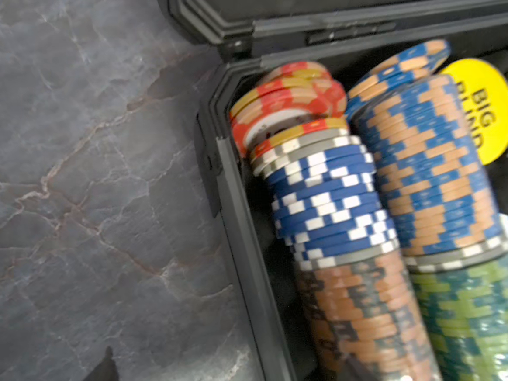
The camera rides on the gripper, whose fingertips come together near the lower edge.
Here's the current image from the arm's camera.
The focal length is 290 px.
Operator question: how far should I jog the arm left/right and up/down to center on the dark case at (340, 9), in meters? Return JSON. Count right and down as positive.
Answer:
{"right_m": 0.048, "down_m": -0.102}
After a 0.05 m push forward along its pointing axis, is the end effector still shy of the dark case? Return JSON.
Answer:
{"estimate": true}
